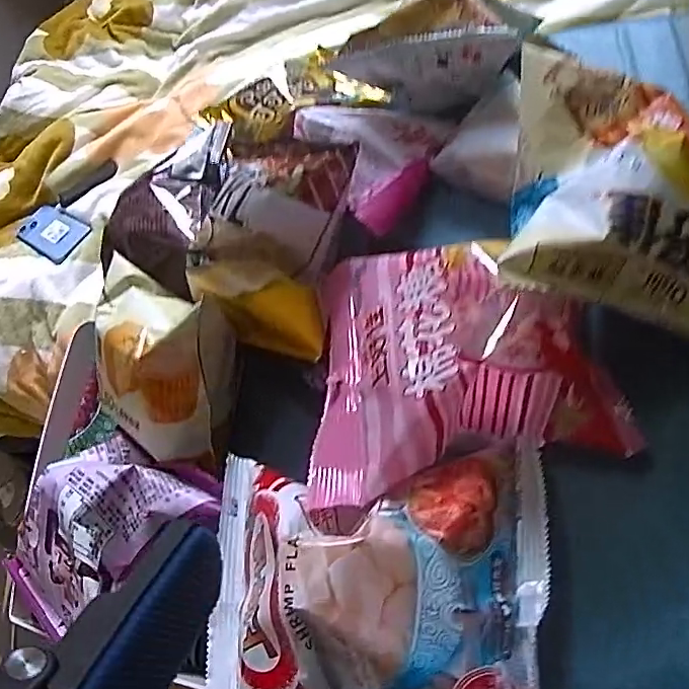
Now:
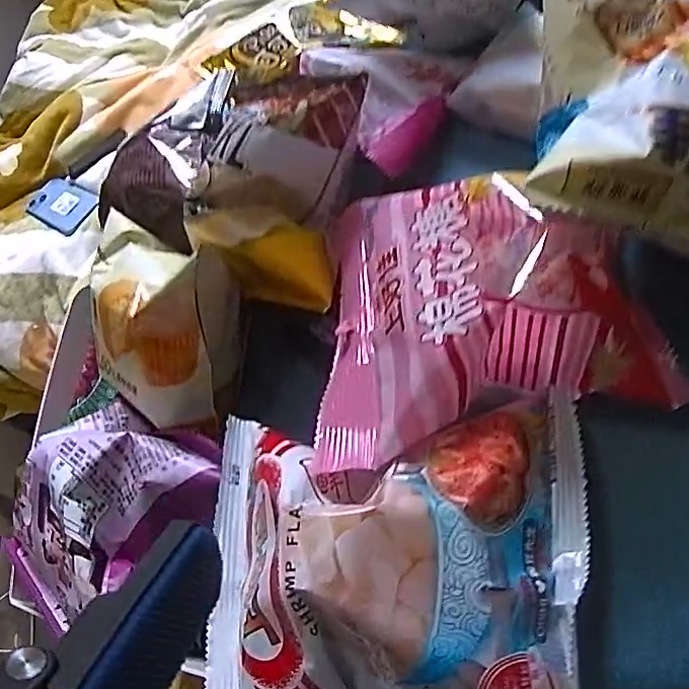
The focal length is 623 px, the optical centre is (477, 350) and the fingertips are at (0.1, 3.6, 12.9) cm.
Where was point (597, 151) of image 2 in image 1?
[561, 233]
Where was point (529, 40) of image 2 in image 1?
[508, 108]
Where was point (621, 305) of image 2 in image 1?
[582, 364]
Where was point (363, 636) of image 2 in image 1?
[351, 650]
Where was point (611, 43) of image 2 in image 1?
[580, 124]
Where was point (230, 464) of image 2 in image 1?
[229, 497]
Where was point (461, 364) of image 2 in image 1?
[439, 415]
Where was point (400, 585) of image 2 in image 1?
[384, 606]
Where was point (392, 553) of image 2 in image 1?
[377, 578]
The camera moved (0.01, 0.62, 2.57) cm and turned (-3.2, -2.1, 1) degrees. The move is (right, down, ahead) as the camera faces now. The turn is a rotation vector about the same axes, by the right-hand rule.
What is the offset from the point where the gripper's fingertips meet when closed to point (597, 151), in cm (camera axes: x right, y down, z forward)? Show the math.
Same point in image 1: (561, 233)
Lens distortion: too large to triangulate
Depth ≈ 15.1 cm
Right of the camera ≈ 3.1 cm
Down from the camera ≈ -5.1 cm
From the fingertips = (right, down, depth) - fingertips = (3.1, -5.1, 15.1) - (0.1, 3.6, 12.9) = (3.0, -8.7, 2.2) cm
Between the fingers? no
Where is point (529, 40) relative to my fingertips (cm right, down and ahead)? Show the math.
Same point in image 1: (508, 108)
Lens distortion: too large to triangulate
Depth ≈ 27.5 cm
Right of the camera ≈ 2.5 cm
Down from the camera ≈ -15.1 cm
From the fingertips = (right, down, depth) - fingertips = (2.5, -15.1, 27.5) - (0.1, 3.6, 12.9) = (2.4, -18.7, 14.6) cm
Between the fingers? no
